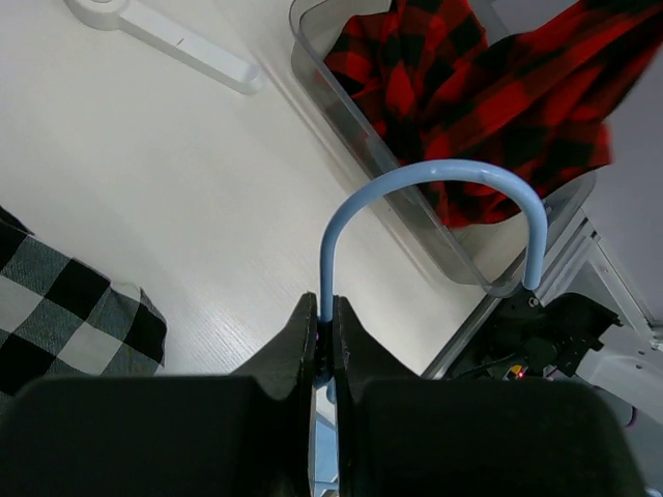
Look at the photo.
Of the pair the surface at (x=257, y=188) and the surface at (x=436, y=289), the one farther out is the surface at (x=436, y=289).
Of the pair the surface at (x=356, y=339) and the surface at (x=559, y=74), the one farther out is the surface at (x=559, y=74).
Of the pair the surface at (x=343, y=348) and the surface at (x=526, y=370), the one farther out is the surface at (x=526, y=370).
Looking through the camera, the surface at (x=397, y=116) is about 48.5cm away.
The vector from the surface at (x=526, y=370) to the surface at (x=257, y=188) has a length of 41.2cm.
